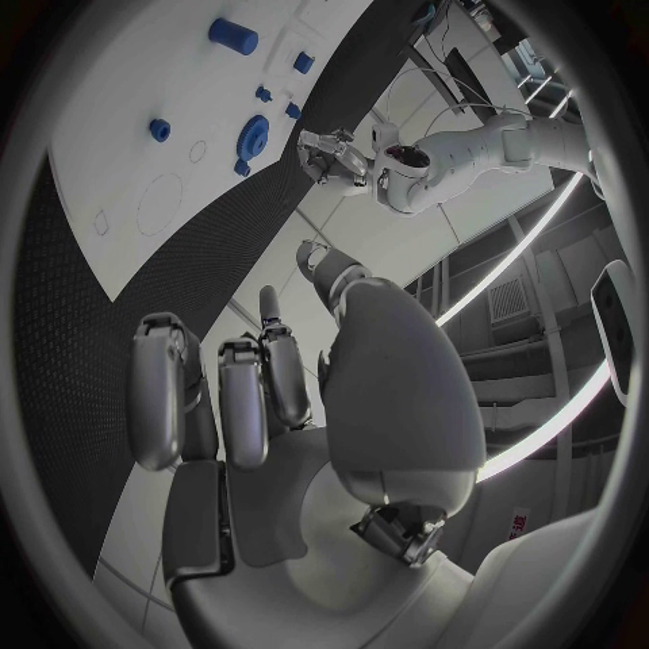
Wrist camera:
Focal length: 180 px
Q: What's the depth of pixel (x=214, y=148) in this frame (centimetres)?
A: ~15.5 cm.
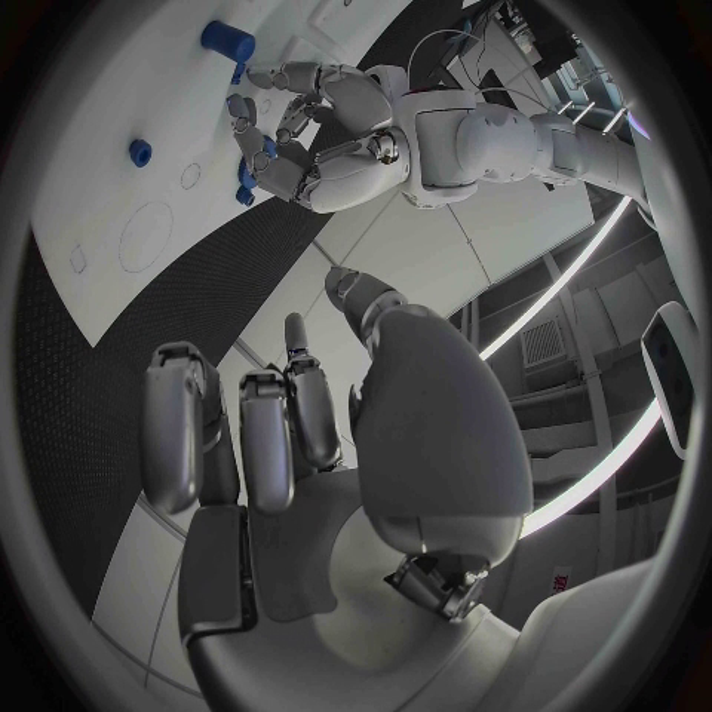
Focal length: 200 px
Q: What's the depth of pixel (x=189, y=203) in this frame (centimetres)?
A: ~14.3 cm.
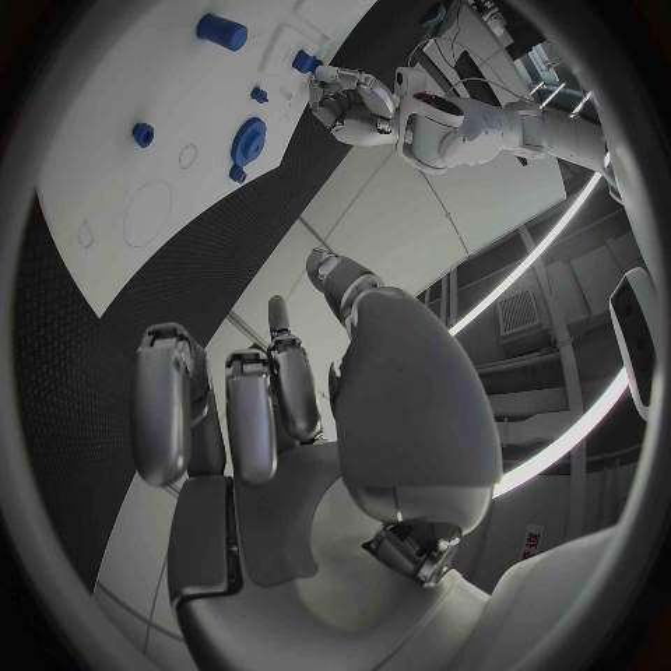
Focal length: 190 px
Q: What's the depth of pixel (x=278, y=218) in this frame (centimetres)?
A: ~65.6 cm.
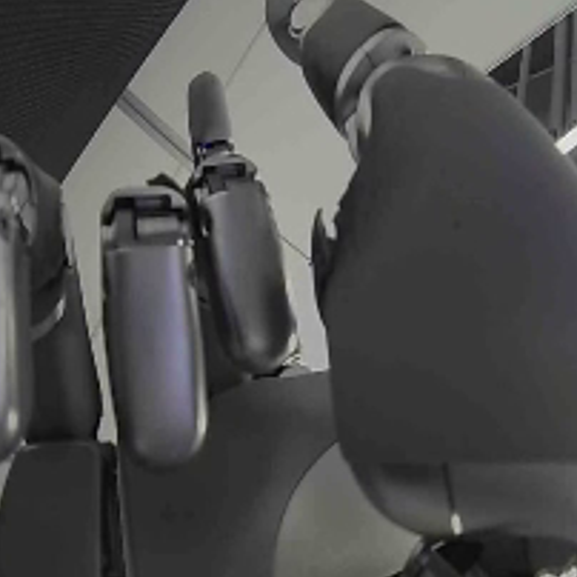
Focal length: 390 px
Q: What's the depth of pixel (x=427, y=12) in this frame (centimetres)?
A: ~130.5 cm.
